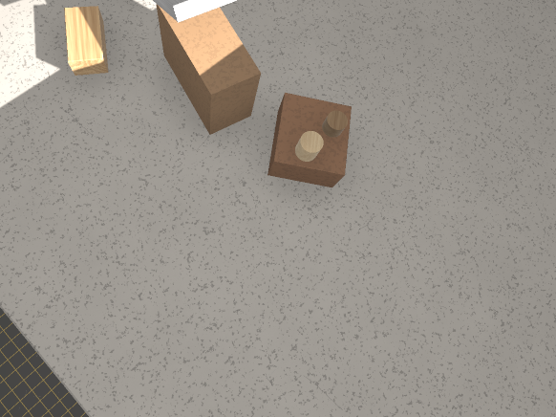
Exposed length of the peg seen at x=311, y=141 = 22 millimeters
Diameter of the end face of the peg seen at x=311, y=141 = 21 millimeters
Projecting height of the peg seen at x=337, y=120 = 16 millimeters
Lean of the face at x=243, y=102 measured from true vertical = 0 degrees
